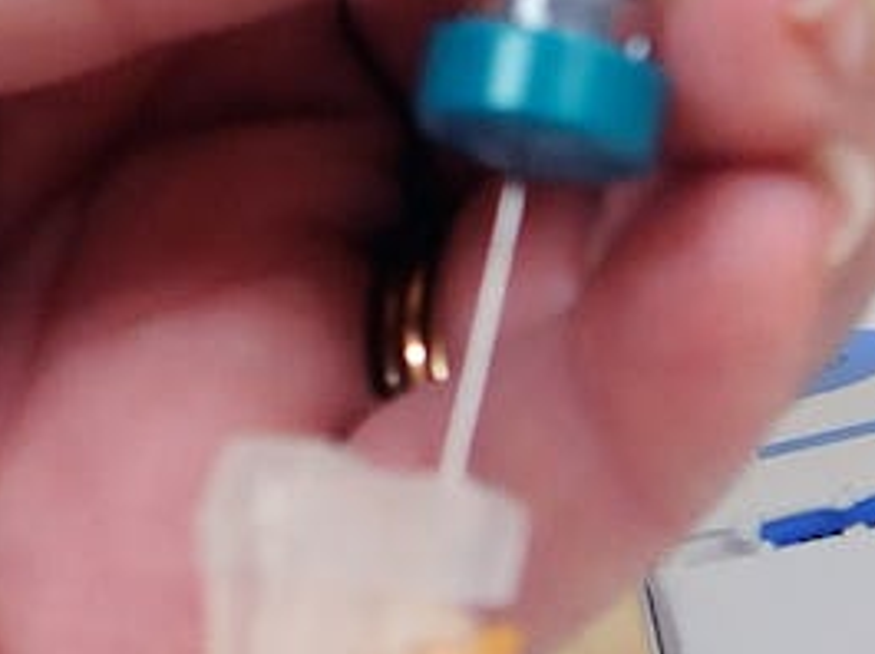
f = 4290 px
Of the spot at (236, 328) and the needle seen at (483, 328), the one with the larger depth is the spot at (236, 328).
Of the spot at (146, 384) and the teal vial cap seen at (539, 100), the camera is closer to the teal vial cap seen at (539, 100).
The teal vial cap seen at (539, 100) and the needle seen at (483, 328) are 0.018 meters apart.
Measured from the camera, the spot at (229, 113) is 0.320 meters away.
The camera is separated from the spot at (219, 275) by 0.308 meters.
